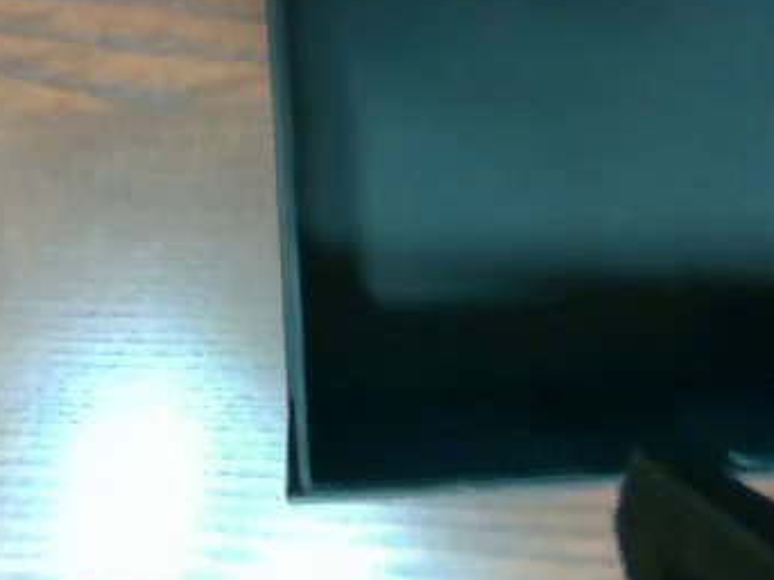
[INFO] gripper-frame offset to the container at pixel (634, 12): right by 12.6cm, then up by 2.3cm, then forward by 19.7cm
